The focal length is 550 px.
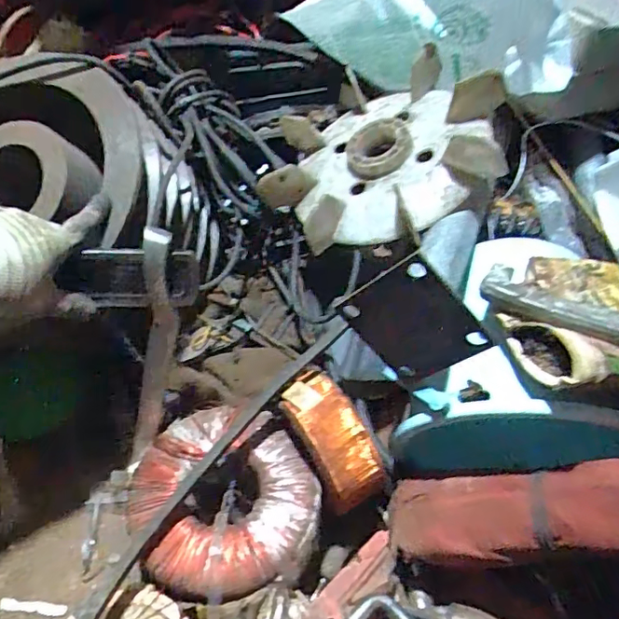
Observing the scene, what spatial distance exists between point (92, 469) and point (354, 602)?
31.5 cm

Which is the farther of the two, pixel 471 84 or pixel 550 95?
pixel 550 95

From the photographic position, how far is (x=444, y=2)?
594mm

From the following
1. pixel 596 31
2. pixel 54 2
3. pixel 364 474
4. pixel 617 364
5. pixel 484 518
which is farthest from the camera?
pixel 54 2

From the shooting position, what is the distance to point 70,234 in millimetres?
465

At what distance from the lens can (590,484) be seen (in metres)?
0.430

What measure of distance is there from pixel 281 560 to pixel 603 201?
54.3 centimetres

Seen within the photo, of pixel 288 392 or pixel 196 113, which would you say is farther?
pixel 196 113

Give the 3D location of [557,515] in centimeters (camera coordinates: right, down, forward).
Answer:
(19.7, 16.4, 43.6)

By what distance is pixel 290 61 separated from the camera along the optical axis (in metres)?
0.762

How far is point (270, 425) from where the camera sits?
1.842ft

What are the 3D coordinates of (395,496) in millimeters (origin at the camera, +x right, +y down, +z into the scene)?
(84, 182, 532)

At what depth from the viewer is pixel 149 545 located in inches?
19.02

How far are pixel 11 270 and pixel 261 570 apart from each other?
0.324 meters

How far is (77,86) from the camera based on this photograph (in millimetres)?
565

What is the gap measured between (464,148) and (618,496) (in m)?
0.345

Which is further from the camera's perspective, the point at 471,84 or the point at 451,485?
the point at 471,84

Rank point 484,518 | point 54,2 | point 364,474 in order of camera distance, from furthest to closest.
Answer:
1. point 54,2
2. point 364,474
3. point 484,518

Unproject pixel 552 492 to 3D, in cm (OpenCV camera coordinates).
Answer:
(19.9, 15.0, 44.7)

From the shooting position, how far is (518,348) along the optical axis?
45.9 centimetres

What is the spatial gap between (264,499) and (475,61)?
21.62 inches

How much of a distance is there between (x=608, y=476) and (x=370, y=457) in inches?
7.86

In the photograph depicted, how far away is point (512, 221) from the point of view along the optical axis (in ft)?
2.247
